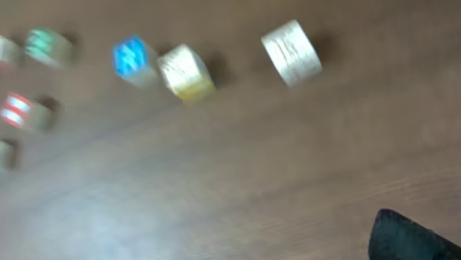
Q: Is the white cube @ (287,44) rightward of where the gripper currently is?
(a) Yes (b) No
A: (a) Yes
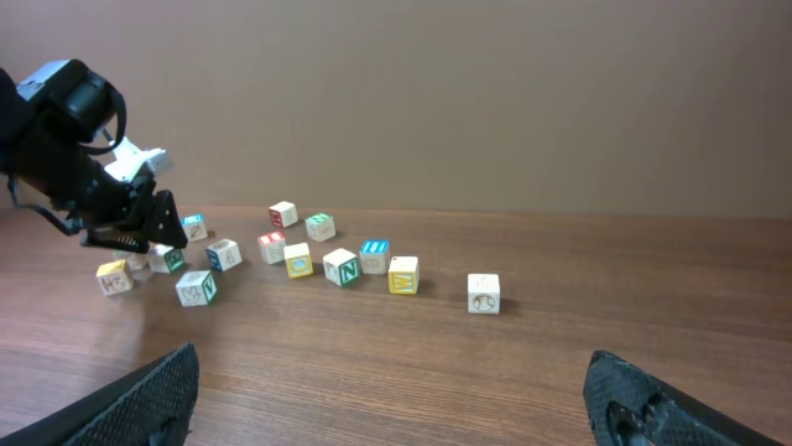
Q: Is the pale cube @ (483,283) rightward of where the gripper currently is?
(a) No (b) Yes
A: (b) Yes
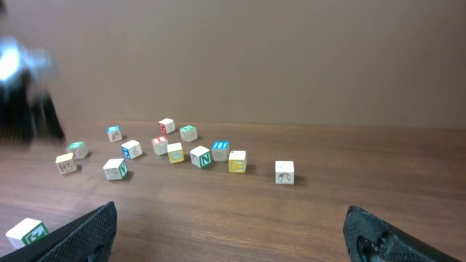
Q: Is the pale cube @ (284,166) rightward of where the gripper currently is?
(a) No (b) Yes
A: (b) Yes
